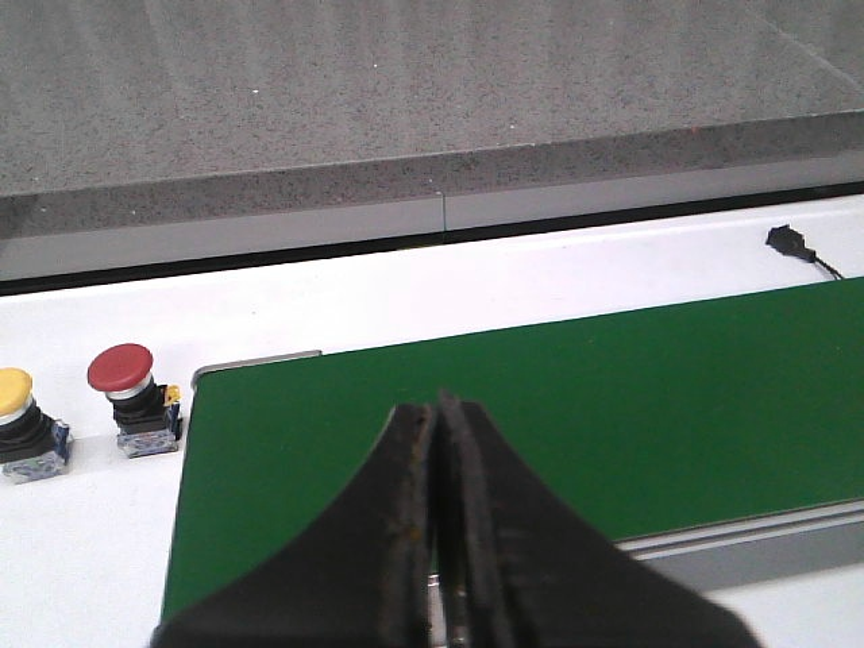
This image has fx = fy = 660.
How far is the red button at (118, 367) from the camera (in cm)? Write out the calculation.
True span ~ 3.7 cm
Edges: (89, 367), (150, 367)
Apparent span = 150 - 89 = 61 px
Depth = focal length * true span / apparent span = 660 * 3.7 / 61 = 40.0 cm
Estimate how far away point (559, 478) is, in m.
0.34
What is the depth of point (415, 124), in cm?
57.8
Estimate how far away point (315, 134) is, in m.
0.57
